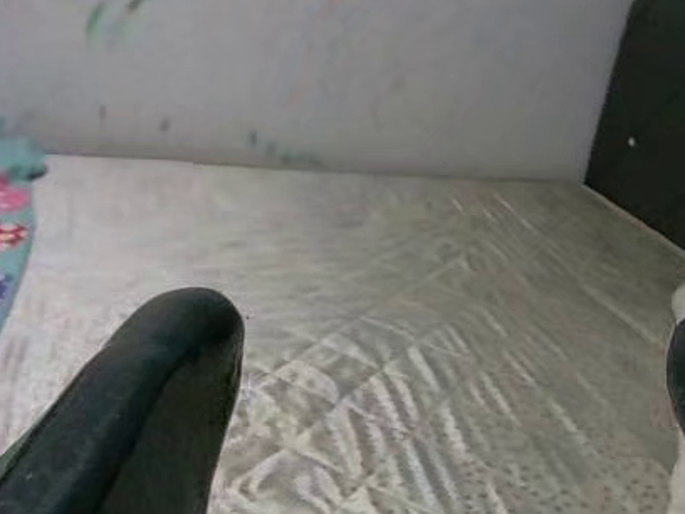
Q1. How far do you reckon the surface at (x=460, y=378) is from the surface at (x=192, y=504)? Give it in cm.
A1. 75.6 centimeters

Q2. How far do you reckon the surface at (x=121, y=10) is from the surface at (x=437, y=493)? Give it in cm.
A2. 108.9 centimeters

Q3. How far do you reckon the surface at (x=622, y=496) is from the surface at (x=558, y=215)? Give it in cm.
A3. 83.8 centimeters

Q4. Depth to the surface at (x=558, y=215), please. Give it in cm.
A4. 140.2 centimeters

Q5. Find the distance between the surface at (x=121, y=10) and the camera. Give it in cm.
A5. 132.8 centimeters

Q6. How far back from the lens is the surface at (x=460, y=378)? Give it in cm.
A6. 81.5 centimeters

